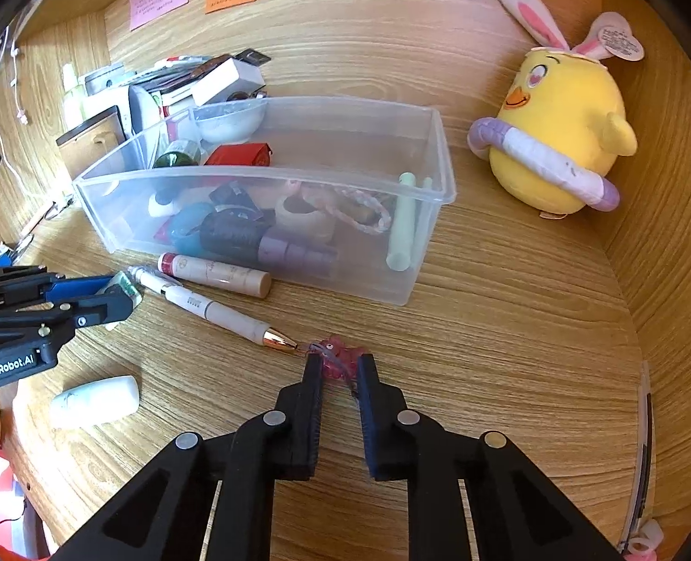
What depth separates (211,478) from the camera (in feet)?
0.181

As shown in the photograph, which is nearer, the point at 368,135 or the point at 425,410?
the point at 425,410

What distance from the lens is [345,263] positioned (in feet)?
0.459

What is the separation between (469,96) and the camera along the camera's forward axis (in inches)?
10.73

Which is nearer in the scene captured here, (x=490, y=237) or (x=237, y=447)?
(x=237, y=447)

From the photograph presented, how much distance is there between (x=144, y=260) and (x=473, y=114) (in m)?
0.389

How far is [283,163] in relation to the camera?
0.873 feet

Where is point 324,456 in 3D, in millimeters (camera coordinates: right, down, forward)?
(-8, 73, 101)

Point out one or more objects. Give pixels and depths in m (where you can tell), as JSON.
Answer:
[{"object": "green card", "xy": [126, 283], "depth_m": 0.150}, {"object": "white rounded bottle", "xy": [96, 400]}, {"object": "desk", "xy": [502, 357], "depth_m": 0.132}, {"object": "bin", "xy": [268, 173], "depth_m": 0.108}, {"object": "plush chick", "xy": [562, 136]}, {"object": "white pen", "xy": [213, 311], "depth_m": 0.139}]

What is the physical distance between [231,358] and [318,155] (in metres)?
0.204

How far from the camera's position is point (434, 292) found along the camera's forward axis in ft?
0.531

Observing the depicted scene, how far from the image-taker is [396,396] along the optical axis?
8.8cm

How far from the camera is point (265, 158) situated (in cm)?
24.5

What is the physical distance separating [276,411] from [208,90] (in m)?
0.371

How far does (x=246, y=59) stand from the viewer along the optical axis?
269 millimetres

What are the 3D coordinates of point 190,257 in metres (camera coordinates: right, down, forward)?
(-0.099, -0.016, 0.162)

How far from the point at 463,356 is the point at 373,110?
20.3 cm

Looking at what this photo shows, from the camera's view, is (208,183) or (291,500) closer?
(291,500)
